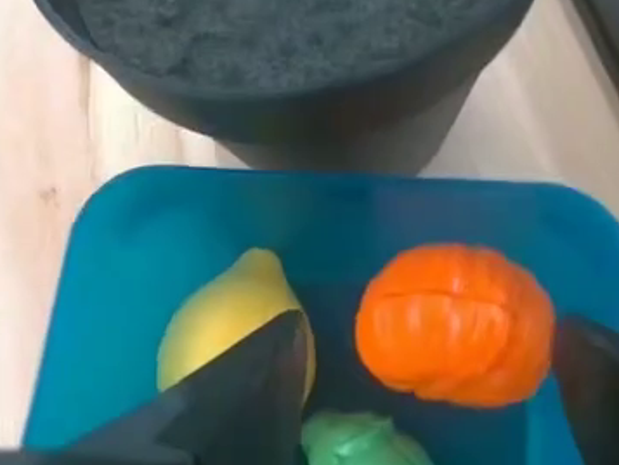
Along the approach direction, how far is the lemon at (228, 316) past the fingertips? Don't use digits.

Four centimetres.

Is the teal tupperware at (569, 240) on the gripper's line, within 2 centimetres? (yes/no)

No.

What's the planar correction from the current tool axis to the plant pot at (285, 32)? Don't use digits.

Left by three centimetres / up by six centimetres.

side-to-side offset of the lemon at (228, 316) from fingertips
Don't use digits.

Left by five centimetres.

What's the approach distance from the fingertips to the plant pot at (285, 32)? Don't use digits.

Three centimetres.

How much further along its pointing direction must the tool tip go to reach the level of the teal tupperware at (569, 240)? Don't use digits.

Three centimetres.

